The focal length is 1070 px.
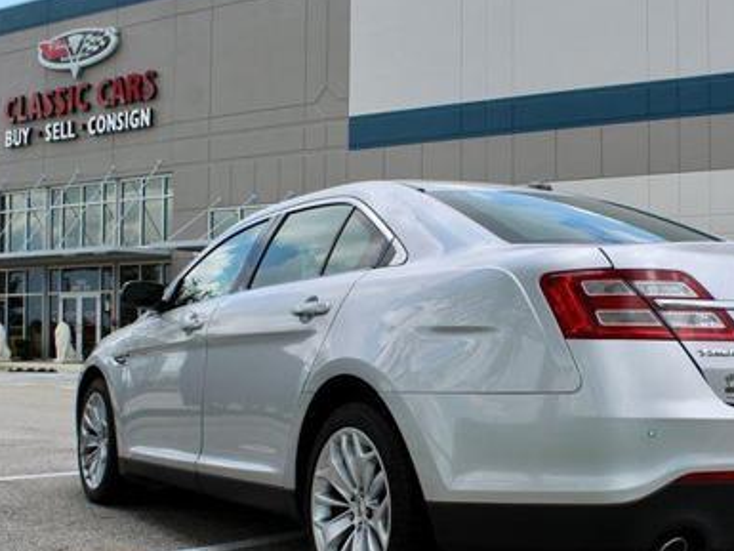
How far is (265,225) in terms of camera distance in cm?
542

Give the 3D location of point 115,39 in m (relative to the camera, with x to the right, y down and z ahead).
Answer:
(-9.24, -8.69, 40.18)

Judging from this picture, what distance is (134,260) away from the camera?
1526 inches

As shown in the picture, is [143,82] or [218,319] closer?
[218,319]

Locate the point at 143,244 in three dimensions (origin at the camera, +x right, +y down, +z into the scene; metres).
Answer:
(-7.91, -1.07, 38.56)

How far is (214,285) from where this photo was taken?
5630mm

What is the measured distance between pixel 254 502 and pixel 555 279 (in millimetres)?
2010

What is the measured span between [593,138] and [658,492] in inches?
1113

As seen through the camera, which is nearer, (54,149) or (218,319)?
(218,319)

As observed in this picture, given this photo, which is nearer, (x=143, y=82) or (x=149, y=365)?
(x=149, y=365)

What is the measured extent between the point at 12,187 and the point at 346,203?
40.8m

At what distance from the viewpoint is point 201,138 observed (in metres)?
37.6

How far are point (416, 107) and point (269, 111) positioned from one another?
548 centimetres

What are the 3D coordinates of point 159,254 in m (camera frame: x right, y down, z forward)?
(-7.15, -0.71, 37.38)

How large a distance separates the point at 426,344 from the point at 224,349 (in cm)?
165

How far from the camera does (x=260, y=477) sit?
4.66 meters

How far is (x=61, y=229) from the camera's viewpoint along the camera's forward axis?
4136cm

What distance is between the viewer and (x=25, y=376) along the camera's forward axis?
27570mm

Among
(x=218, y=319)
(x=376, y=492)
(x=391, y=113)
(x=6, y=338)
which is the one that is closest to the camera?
(x=376, y=492)

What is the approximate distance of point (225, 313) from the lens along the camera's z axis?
17.0ft

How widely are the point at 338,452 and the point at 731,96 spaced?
26786mm

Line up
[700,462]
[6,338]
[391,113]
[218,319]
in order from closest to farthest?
[700,462], [218,319], [391,113], [6,338]

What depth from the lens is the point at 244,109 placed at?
120ft
